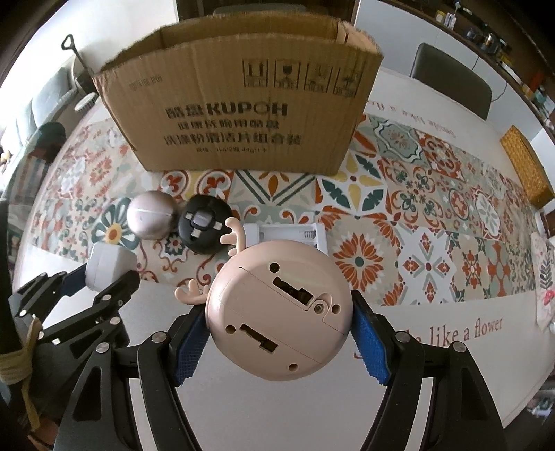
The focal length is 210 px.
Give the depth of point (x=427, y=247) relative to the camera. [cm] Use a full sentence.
From where the picture was taken, point (x=427, y=247) is about 20.5 centimeters away.
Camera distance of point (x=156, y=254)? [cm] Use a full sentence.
The z-distance from the camera to point (x=156, y=254) is 19.0 centimeters.
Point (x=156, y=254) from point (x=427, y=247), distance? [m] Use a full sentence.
The Euclidean distance from point (x=156, y=254) to point (x=427, y=247) measures 0.296 meters.
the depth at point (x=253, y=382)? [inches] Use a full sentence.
Along the camera's viewing axis, point (x=253, y=382) is 6.1 inches out.
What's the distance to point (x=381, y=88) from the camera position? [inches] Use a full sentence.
The depth of point (x=381, y=88) is 13.1 inches.
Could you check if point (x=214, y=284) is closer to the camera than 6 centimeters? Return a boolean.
false
